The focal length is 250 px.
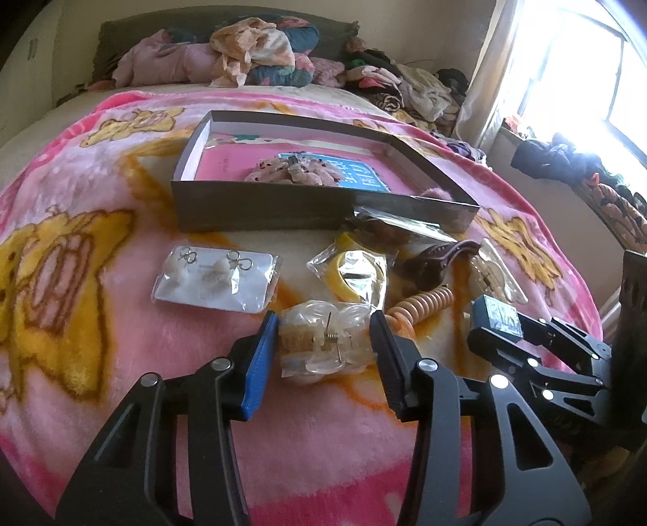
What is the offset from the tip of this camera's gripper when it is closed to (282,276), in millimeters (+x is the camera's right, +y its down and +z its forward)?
(-24, -23, 23)

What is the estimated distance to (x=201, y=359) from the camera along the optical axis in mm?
103

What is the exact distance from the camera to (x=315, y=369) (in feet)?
0.322

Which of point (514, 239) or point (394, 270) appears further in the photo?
point (514, 239)

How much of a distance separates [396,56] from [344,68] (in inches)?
31.22

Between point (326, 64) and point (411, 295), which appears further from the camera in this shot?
point (326, 64)

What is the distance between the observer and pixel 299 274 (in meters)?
0.157

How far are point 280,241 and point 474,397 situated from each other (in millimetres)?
150

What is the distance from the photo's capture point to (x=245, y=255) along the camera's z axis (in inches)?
5.35

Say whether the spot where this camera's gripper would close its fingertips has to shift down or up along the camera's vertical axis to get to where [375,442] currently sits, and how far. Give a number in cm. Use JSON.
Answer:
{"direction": "down", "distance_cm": 5.6}

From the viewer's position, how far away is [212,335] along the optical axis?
114 millimetres

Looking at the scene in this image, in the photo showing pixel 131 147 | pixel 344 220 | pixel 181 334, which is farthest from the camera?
pixel 131 147

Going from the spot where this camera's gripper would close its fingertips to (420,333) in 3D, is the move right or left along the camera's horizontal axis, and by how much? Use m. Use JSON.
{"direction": "right", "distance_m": 0.065}

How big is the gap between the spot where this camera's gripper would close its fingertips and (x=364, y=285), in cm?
3.0

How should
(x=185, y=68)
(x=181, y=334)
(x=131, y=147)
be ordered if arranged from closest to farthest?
(x=181, y=334) < (x=131, y=147) < (x=185, y=68)

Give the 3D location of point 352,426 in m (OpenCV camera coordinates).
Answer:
(0.014, 0.082, 0.100)

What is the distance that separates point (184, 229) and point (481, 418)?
0.643 ft

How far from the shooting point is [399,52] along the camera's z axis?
165.5 cm

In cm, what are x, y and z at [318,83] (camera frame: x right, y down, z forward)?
(-2.4, -111.2, 131.6)

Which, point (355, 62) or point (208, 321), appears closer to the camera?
point (208, 321)

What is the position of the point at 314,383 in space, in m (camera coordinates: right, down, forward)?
(-0.004, 0.063, 0.113)

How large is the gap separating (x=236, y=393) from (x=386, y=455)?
84mm

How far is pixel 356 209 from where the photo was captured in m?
0.183

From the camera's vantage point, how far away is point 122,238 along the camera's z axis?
0.138 meters

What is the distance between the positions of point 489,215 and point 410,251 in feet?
0.867

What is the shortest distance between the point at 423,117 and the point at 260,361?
188.0 centimetres

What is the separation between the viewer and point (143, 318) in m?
0.105
